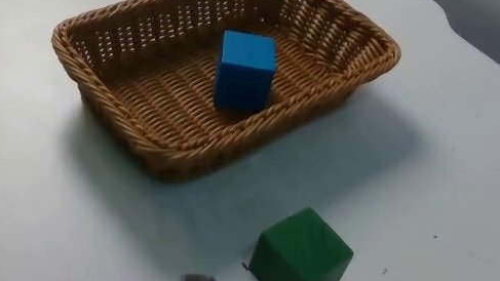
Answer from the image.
quick check: the blue cube at pixel (243, 70) or the green cube at pixel (302, 261) closer to cam? Answer in JSON.
=> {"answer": "green cube"}
Compute the depth of the basket in camera coordinates. Use centimeters. Answer in JSON.
=> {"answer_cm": 50.1}
Planning a pinch grasp: is the blue cube at pixel (243, 70) narrower than the 7.9 cm finger gap? Answer in JSON.
=> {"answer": true}
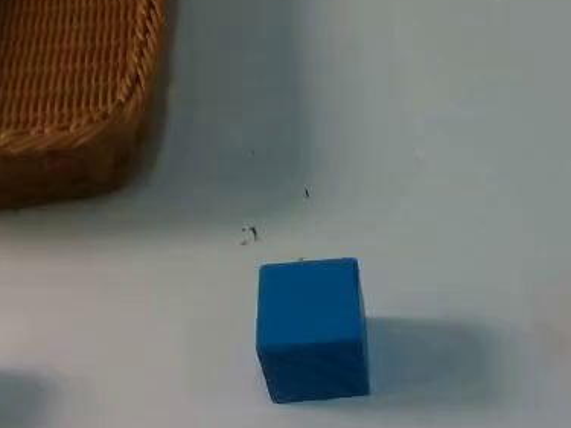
Compute the depth of the blue cube in camera coordinates. Use centimeters. Answer in JSON.
=> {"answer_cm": 43.5}
